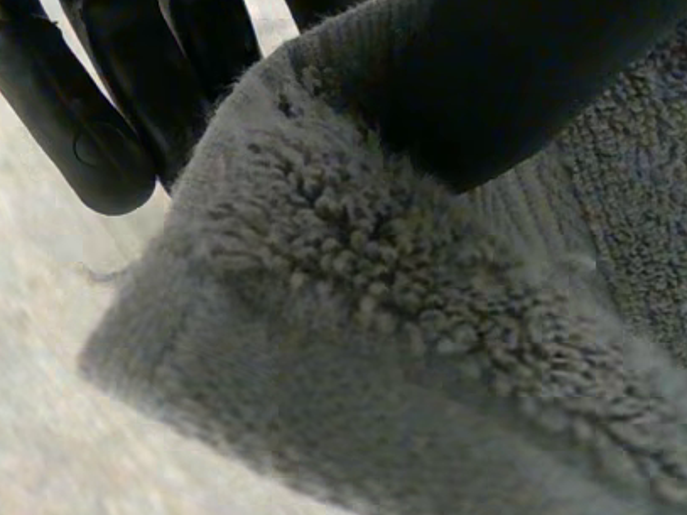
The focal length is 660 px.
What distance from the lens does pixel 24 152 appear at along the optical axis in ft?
2.130

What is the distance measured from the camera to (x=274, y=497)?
745 mm

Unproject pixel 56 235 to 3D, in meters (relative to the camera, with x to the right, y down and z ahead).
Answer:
(-0.296, -0.022, 0.657)

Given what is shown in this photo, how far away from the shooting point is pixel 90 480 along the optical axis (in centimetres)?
65.4

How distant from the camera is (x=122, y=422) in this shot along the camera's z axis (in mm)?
674

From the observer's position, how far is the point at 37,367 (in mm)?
639

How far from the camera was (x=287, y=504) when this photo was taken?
2.467 feet

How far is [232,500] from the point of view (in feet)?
2.367

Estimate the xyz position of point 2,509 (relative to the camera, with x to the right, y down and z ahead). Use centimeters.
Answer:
(-32.6, 24.2, 61.6)

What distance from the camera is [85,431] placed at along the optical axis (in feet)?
2.153

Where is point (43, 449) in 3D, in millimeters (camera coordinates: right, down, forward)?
(-296, 190, 637)

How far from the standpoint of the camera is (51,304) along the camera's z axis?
2.133 feet
